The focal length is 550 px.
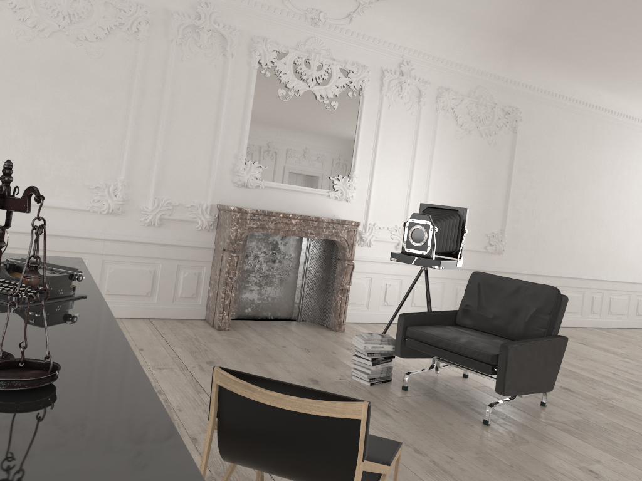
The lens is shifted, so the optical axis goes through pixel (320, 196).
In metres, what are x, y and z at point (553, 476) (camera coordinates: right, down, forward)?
(1.33, 1.60, 3.16)

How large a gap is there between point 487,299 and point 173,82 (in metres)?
3.67

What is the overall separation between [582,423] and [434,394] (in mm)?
1099

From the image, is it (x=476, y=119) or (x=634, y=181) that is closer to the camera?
(x=476, y=119)

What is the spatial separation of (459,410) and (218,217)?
3104mm

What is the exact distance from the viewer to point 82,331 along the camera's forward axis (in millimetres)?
1685

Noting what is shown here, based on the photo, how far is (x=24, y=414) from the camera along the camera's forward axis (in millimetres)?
1061

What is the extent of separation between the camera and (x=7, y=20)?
4950 mm

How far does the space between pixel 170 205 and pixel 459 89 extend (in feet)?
13.4

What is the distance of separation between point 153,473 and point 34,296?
55 centimetres

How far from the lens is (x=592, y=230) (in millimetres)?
8740

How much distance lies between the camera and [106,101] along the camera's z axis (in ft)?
17.6

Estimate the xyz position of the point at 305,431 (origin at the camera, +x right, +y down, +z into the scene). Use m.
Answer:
(-0.05, 0.77, 1.81)

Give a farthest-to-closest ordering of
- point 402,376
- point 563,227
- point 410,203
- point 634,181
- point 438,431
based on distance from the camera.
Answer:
point 634,181 > point 563,227 > point 410,203 > point 402,376 > point 438,431

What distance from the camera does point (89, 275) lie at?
265cm

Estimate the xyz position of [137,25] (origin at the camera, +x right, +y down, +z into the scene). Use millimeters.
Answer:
(-1802, -1675, 5447)

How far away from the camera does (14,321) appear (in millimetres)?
1691

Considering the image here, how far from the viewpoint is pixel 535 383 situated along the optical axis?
4.05m

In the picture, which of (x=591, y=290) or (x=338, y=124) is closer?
(x=338, y=124)

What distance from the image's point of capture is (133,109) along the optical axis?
545 cm

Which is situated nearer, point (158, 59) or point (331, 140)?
point (158, 59)

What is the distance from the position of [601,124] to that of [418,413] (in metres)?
6.66

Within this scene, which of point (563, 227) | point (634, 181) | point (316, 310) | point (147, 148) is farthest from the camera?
point (634, 181)
